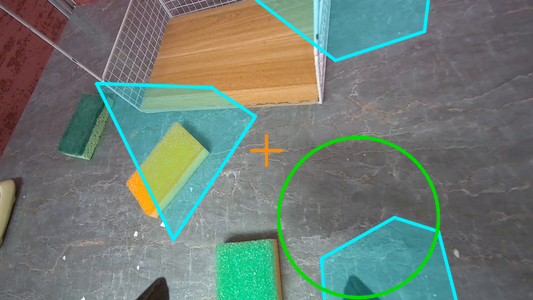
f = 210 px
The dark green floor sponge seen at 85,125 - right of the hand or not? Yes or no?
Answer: no
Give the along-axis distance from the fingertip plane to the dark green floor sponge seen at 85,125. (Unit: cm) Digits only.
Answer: 32.1
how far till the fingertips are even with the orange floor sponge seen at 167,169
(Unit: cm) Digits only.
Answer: 20.4
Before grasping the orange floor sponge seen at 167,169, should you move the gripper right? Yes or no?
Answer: no
